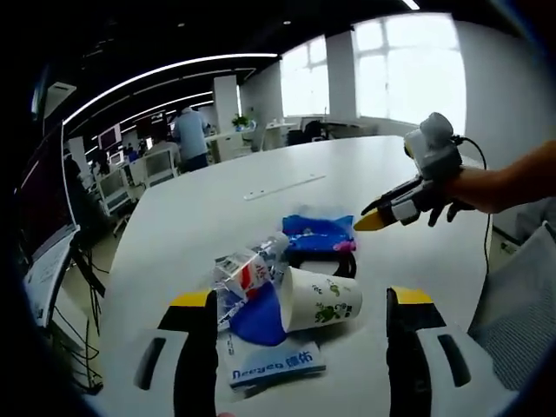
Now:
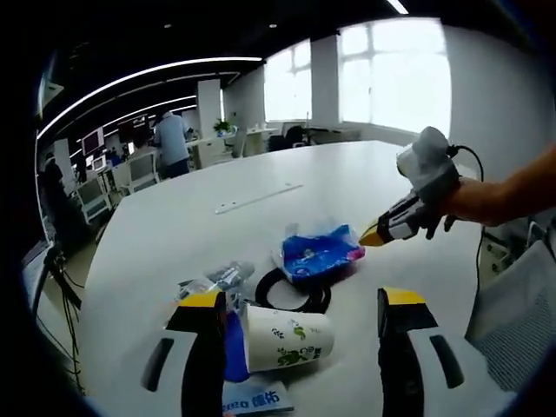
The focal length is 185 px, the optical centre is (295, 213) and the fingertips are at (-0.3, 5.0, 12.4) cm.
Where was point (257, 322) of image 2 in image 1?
[299, 280]
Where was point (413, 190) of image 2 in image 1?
[418, 173]
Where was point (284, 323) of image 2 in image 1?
[322, 281]
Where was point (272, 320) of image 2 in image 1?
[312, 278]
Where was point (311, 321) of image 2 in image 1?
[343, 281]
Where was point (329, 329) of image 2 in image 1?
[358, 290]
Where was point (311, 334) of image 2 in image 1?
[344, 292]
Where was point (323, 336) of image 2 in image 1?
[354, 294]
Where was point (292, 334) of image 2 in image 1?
[328, 290]
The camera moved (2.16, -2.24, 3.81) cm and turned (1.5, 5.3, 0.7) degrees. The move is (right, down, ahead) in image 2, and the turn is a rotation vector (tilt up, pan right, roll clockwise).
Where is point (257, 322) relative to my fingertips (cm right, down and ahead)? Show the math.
Match in image 1: (299, 280)
Lens distortion: too large to triangulate
Depth by eye ≈ 13.5 cm
Right of the camera ≈ -3.3 cm
Down from the camera ≈ 9.3 cm
Offset = (right, down, depth) − fingertips = (-3.3, 9.3, 13.5) − (-0.3, 5.0, 12.4) = (-3.0, 4.3, 1.1) cm
Between the fingers? no
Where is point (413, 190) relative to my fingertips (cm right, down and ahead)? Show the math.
Match in image 1: (418, 173)
Lens distortion: too large to triangulate
Depth by eye ≈ 23.8 cm
Right of the camera ≈ 18.0 cm
Down from the camera ≈ -3.5 cm
Offset = (right, down, depth) − fingertips = (18.0, -3.5, 23.8) − (-0.3, 5.0, 12.4) = (18.3, -8.5, 11.4) cm
Between the fingers? no
